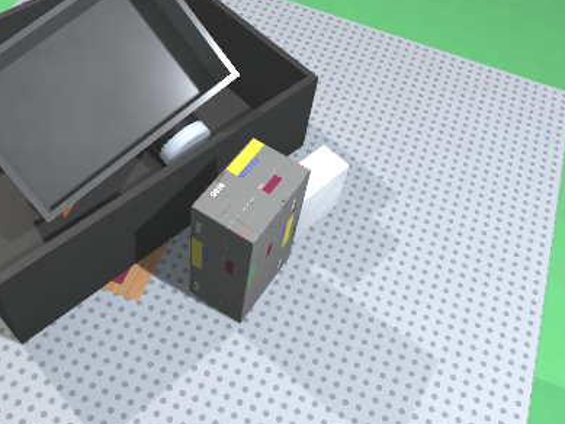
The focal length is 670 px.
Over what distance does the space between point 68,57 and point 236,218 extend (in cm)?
27.8

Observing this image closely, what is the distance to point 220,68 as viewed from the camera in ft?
2.300

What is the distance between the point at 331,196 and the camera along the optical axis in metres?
0.764

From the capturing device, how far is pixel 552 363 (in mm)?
1649

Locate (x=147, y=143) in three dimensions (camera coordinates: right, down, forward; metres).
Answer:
(-0.134, -0.068, 0.658)

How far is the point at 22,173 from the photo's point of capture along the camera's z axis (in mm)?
692

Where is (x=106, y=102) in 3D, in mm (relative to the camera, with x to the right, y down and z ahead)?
(-189, -118, 712)

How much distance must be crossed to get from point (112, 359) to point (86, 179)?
190 mm

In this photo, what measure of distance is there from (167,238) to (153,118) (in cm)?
13.3

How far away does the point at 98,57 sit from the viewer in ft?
2.320

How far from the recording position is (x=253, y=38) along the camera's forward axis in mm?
780

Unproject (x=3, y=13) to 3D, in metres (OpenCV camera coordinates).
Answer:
(-0.318, -0.225, 0.745)

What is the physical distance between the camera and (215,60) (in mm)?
692

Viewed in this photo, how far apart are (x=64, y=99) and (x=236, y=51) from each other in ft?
0.742

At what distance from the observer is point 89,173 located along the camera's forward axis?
71.2cm

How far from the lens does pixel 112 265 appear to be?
68.6 cm
